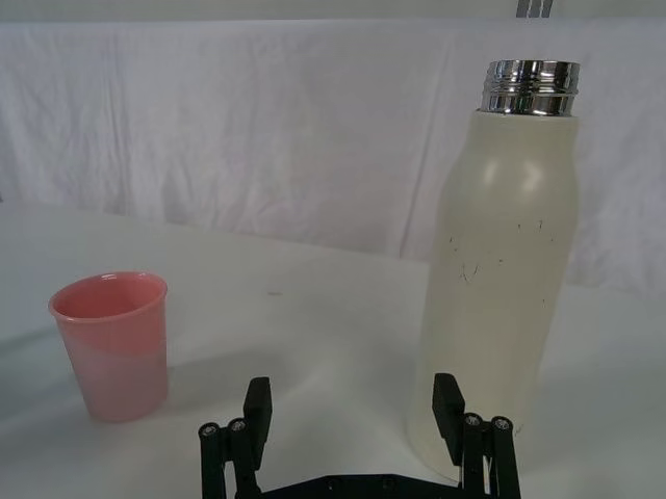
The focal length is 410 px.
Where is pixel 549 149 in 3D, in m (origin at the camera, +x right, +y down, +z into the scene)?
(0.090, -0.045, 0.172)

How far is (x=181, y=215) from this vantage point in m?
0.736

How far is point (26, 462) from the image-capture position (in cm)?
24.1

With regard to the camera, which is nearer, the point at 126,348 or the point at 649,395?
the point at 126,348

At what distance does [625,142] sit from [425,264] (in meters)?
0.284

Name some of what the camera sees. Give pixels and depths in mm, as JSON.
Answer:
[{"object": "pink cup", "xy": [110, 343], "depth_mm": 241}]

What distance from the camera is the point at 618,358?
0.358 metres

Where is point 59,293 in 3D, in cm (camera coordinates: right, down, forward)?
(-17.6, 2.4, 25.7)

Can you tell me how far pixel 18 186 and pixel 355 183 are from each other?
71.6cm

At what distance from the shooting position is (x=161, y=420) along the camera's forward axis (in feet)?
0.904

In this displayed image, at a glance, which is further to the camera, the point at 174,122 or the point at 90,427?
the point at 174,122

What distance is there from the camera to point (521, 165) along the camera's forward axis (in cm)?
17.4

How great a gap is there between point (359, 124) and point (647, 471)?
0.490m

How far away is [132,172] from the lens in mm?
736

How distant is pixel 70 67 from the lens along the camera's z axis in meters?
0.707

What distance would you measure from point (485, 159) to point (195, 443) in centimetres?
23.8

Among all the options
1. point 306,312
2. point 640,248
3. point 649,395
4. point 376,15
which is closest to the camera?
point 649,395

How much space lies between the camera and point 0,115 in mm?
786
